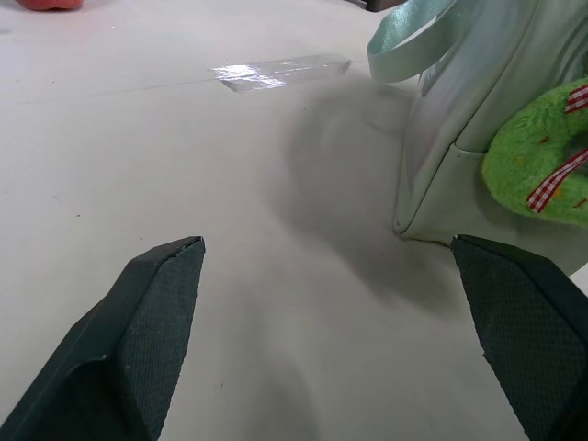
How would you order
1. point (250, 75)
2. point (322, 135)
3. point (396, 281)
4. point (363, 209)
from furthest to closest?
point (250, 75) → point (322, 135) → point (363, 209) → point (396, 281)

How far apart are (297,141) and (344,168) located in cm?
4.4

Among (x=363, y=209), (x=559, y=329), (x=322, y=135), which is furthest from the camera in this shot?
(x=322, y=135)

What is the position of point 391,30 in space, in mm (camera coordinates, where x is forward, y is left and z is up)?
(264, -71, 140)

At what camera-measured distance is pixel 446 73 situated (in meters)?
0.182

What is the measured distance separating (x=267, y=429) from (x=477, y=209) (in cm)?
13.2

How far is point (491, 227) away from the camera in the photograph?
0.176 meters

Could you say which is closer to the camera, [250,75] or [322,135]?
[322,135]

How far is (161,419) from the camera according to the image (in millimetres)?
71

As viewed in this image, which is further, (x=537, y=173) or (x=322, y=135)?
(x=322, y=135)

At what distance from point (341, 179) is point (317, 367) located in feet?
0.444

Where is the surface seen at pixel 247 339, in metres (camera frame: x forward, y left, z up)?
(0.147, 0.019, -0.048)

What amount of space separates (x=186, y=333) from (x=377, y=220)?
0.507ft

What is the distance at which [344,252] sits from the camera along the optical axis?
0.196 metres

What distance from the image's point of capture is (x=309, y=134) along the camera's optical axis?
0.929 ft

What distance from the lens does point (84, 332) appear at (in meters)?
0.060

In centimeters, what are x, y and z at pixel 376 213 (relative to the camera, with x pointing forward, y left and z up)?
(22.5, -5.0, 0.5)

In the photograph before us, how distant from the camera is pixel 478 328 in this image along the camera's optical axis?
9.0cm

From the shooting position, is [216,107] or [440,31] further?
[216,107]

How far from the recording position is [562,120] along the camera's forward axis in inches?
4.92

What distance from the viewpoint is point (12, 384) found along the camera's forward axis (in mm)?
123

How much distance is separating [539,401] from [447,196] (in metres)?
0.118
